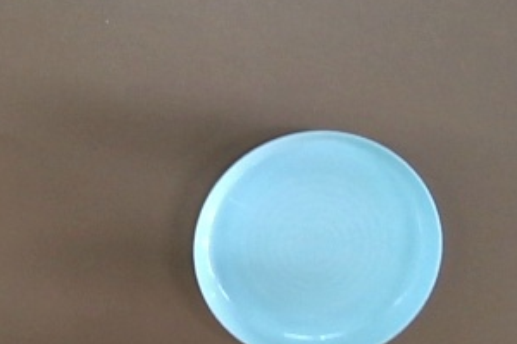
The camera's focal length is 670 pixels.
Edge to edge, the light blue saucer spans 18.5 cm.
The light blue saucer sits 51.2 cm from the camera.
